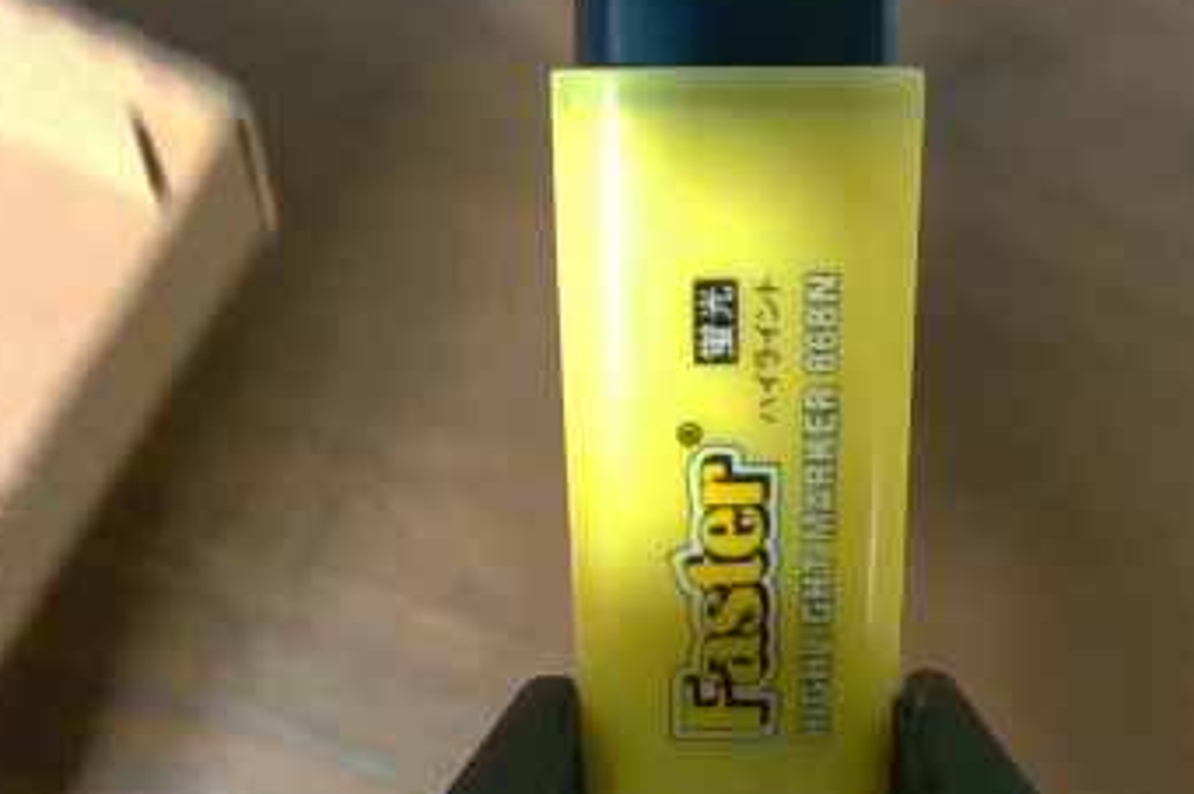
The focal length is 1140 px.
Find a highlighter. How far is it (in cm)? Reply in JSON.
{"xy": [737, 96], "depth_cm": 7.3}
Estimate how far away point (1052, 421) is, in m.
0.306
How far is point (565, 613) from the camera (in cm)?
27.3
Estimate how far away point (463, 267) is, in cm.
28.6
